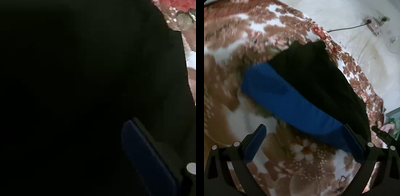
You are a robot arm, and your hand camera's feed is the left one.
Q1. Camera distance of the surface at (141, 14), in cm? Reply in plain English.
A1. Looking through the camera, the surface at (141, 14) is about 23.6 cm away.

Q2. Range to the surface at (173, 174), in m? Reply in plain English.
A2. The z-distance from the camera to the surface at (173, 174) is 0.083 m.

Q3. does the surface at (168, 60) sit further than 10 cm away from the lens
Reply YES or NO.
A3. YES.

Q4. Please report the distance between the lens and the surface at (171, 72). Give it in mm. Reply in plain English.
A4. From the lens, the surface at (171, 72) is about 218 mm away.

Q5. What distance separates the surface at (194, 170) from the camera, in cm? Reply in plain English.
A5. The depth of the surface at (194, 170) is 8.3 cm.

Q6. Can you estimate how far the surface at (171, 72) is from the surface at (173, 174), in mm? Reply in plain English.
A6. The Euclidean distance from the surface at (173, 174) to the surface at (171, 72) measures 151 mm.

